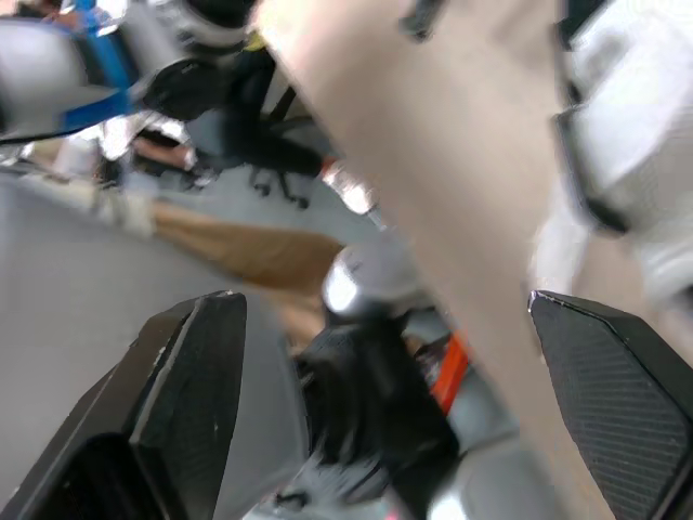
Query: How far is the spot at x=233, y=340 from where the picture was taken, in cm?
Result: Looking through the camera, the spot at x=233, y=340 is about 9.4 cm away.
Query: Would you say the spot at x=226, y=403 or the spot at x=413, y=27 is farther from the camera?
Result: Given the spot at x=226, y=403 and the spot at x=413, y=27, the farther one from the lens is the spot at x=413, y=27.
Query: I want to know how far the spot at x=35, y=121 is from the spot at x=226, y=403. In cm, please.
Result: The estimated distance from the spot at x=226, y=403 to the spot at x=35, y=121 is 26.5 cm.
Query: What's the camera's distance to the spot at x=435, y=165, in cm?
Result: From the viewpoint of this photo, the spot at x=435, y=165 is 21.7 cm away.
